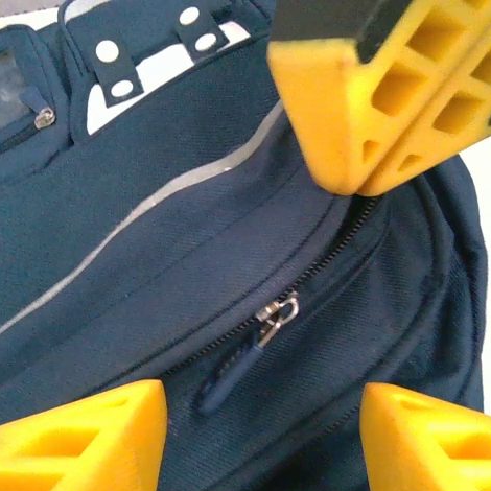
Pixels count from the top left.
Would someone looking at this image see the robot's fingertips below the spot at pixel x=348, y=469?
no
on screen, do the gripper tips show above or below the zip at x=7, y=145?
below
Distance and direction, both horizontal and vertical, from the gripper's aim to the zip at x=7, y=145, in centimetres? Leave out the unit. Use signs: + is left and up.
+15.7, +2.2
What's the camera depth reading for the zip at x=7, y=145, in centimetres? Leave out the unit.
25.0
